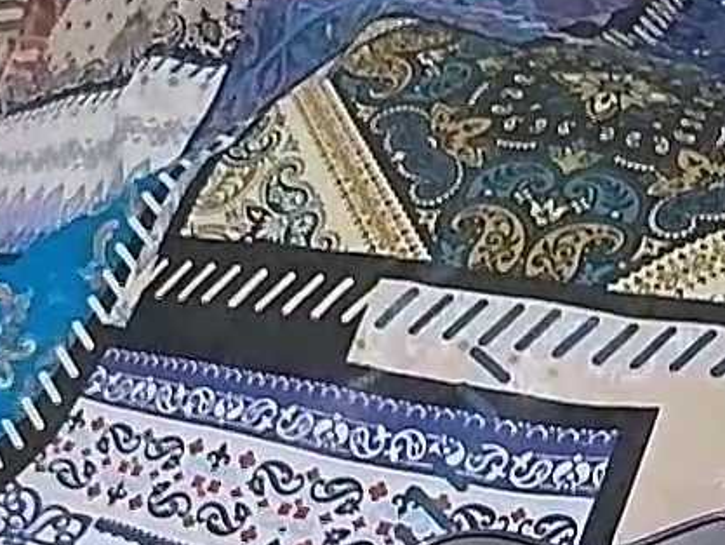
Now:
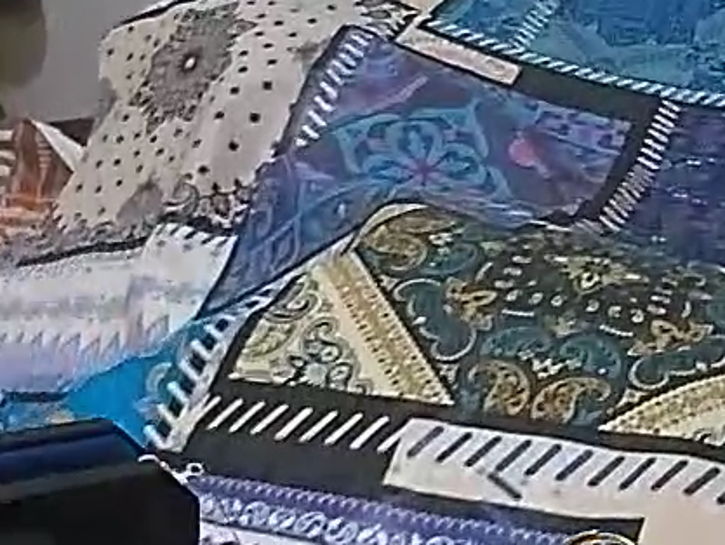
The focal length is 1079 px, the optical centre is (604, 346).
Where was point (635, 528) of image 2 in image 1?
[649, 420]
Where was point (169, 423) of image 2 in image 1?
[114, 293]
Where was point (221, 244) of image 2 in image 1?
[210, 76]
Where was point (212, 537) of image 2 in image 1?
[152, 431]
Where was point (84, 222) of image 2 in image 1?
[73, 61]
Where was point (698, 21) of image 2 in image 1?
out of view
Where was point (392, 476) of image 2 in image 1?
[356, 352]
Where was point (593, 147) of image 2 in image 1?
out of view
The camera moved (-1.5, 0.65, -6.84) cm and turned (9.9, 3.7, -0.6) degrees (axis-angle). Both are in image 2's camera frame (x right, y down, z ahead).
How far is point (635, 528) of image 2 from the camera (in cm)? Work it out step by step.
Match in image 1: (649, 420)
Lens distortion: small
Corrected for the turn = (649, 420) rotated by (-9.9, -3.7, 0.6) degrees = (578, 612)
Parallax in y = 612 - 528 = 84 px
Pixels from centre = 612 - 346 = 266 px
Depth = (focal length * move down - pixels from centre * move ahead) / parallax = (1079 * 0.65 - 266 * (-6.84)) / 84 = (701.35 - (-1819.44)) / 84 = 2520.79 / 84 = 30.0 cm
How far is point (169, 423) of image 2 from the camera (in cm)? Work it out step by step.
Match in image 1: (114, 293)
Lens distortion: too large to triangulate
Depth ≈ 36.8 cm
